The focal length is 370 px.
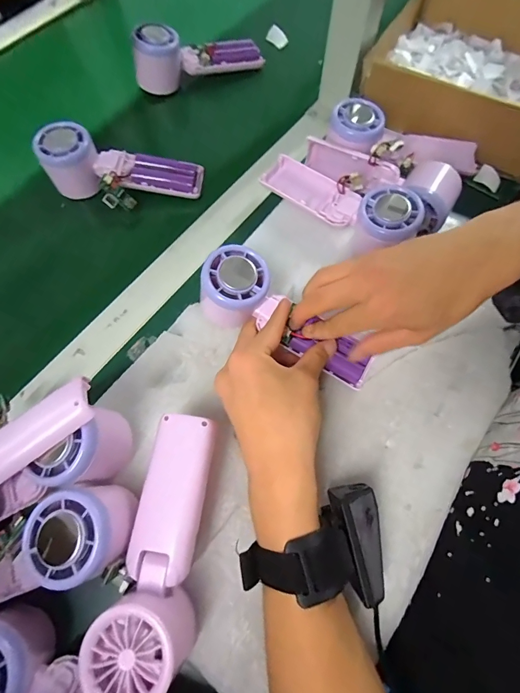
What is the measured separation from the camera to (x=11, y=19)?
529mm

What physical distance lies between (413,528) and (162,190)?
15.51 inches

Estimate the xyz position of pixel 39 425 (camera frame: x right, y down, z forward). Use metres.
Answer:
(-0.145, 0.052, 0.247)

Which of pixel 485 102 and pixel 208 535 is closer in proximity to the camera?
pixel 208 535

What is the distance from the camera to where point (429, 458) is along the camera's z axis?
29.7 centimetres

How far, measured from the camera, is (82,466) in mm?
251

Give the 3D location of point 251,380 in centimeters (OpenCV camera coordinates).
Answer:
(-0.6, 2.3, 25.4)

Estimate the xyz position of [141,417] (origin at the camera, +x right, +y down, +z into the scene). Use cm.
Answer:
(-9.8, 5.8, 31.0)

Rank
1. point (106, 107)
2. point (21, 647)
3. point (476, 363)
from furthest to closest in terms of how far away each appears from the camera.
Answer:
point (106, 107), point (476, 363), point (21, 647)

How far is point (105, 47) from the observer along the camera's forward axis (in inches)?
24.90

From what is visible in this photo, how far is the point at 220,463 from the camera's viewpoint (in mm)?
302

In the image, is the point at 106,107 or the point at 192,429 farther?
the point at 106,107

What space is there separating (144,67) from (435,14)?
1.261ft

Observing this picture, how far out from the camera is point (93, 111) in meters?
0.72

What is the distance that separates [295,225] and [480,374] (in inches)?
8.85

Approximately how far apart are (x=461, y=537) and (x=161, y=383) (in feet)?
0.84

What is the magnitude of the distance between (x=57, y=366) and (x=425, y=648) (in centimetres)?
36.2

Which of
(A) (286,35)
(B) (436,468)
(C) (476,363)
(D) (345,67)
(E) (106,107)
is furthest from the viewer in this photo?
(E) (106,107)

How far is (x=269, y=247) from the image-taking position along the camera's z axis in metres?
0.39

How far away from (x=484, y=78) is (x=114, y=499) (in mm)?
601

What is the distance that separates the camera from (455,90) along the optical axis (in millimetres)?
381

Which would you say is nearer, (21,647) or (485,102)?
(21,647)

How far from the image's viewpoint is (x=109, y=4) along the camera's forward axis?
23.32 inches
